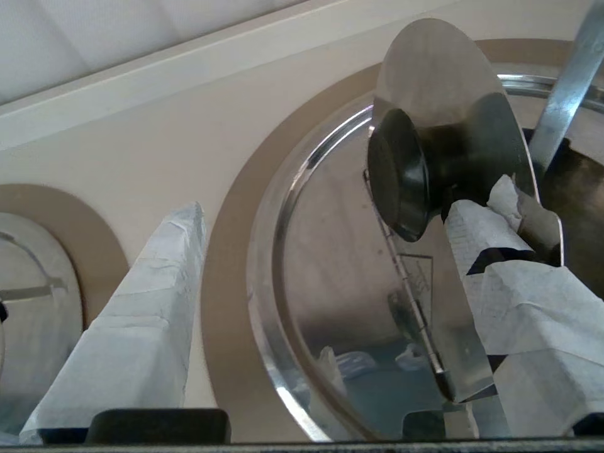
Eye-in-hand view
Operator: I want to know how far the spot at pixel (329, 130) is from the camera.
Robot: 25.8 cm.
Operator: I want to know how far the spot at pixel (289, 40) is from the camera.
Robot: 29.6 cm.
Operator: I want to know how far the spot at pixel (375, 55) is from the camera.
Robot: 28.6 cm.
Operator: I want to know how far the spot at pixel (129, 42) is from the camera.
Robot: 30.1 cm.
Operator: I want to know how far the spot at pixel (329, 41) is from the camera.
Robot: 29.9 cm.
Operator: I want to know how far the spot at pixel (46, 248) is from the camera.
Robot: 26.5 cm.
